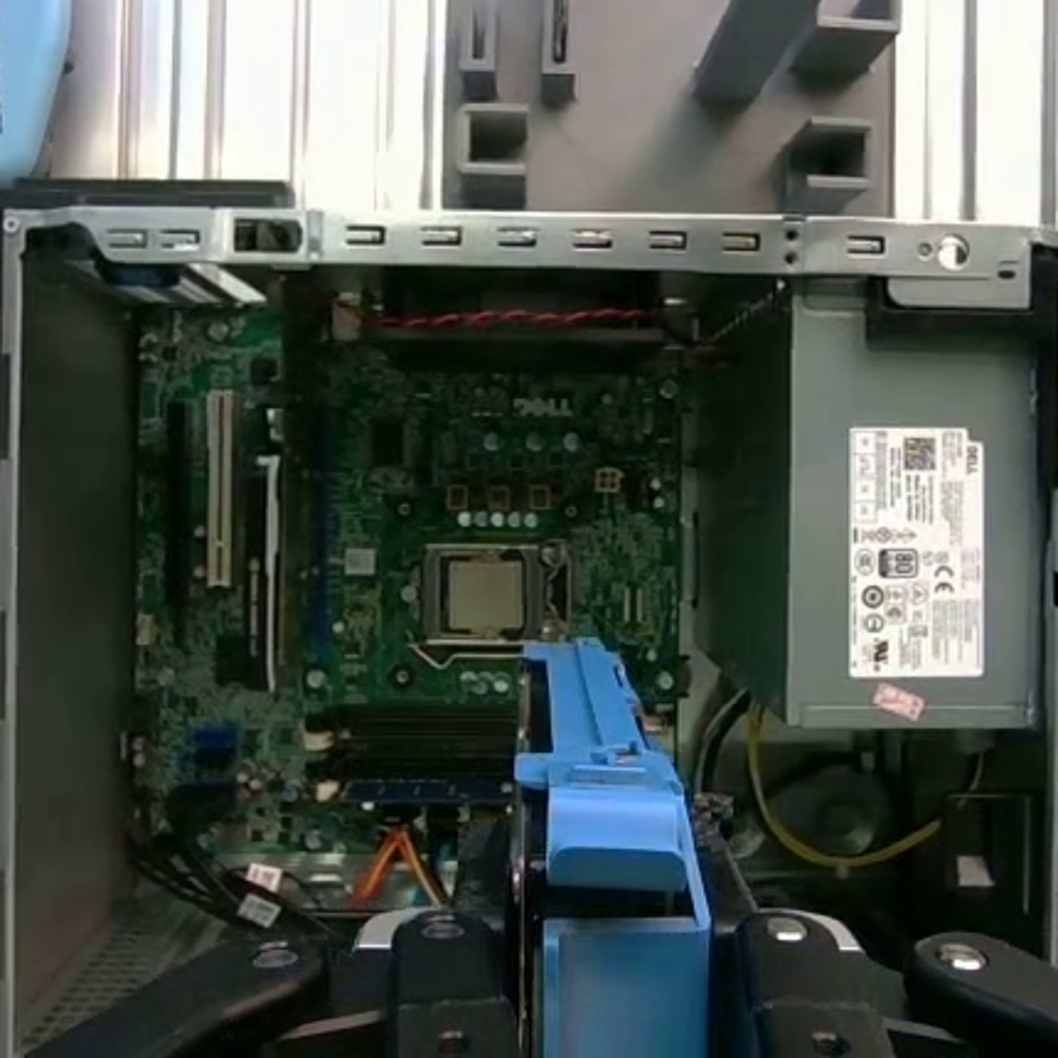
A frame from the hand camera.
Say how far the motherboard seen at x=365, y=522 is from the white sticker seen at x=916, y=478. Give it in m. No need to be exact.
Around 0.24 metres.
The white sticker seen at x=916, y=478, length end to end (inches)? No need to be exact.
Somewhere around 3 inches.
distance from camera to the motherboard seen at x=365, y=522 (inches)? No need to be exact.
The camera is 17 inches from the motherboard seen at x=365, y=522.
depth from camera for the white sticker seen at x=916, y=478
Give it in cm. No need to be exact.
Close to 30 centimetres.
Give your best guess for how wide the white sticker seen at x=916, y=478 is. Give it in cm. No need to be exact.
About 4 centimetres, judging by the image.
